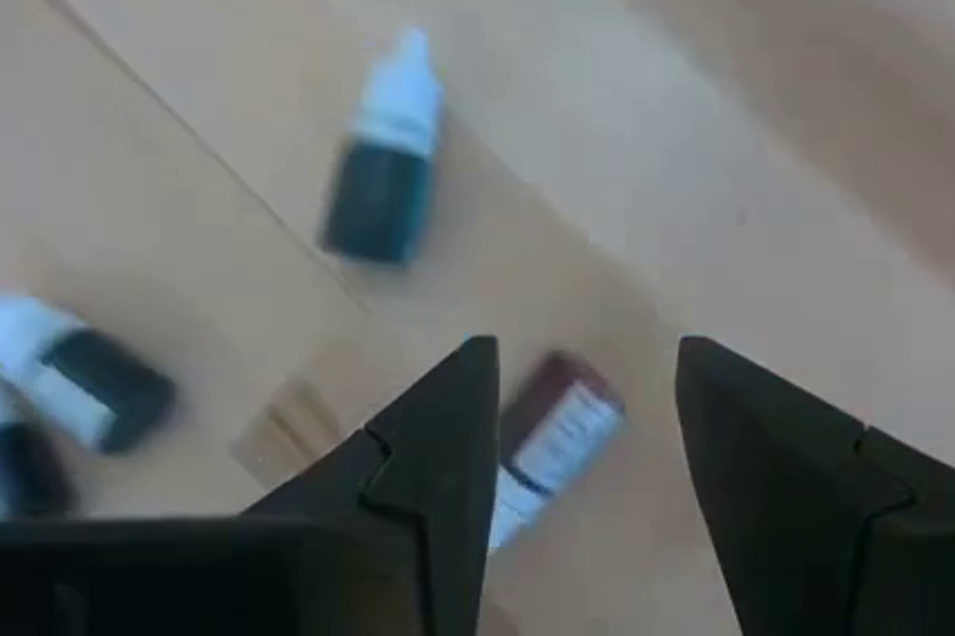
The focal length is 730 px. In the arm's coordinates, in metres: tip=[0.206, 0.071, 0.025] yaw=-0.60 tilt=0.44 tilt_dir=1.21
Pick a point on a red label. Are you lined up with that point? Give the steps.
Red label: at (552, 431)
Spot straight below the gripper: (593, 341)
Gap right in the picture ~ -0.007 m
Gap up in the picture ~ -0.016 m
Picture right, in the arm's axes = (cos(yaw), sin(yaw)) = (cos(-0.60), sin(-0.60)) = (0.825, -0.565)
Picture up, in the arm's axes = (-sin(yaw), cos(yaw)) = (0.565, 0.825)
Move = gap right * picture right + gap up * picture up = -0.007 * (0.825, -0.565) + (-0.016) * (0.565, 0.825) = (-0.015, -0.009) m
Goal = tip + move = (0.206, 0.071) + (-0.015, -0.009) = (0.191, 0.062) m
Length of the move = sqrt((-0.015)**2 + (-0.009)**2) = 0.017 m
Lined up (within 0.02 m)? 0.017 < 0.02, so yes
